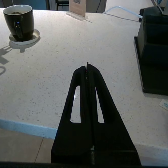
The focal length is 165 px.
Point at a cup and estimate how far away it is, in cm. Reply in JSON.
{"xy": [19, 21], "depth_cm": 48.0}
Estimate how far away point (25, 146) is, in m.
1.170
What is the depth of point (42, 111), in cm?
33.6
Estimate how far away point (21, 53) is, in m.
0.482
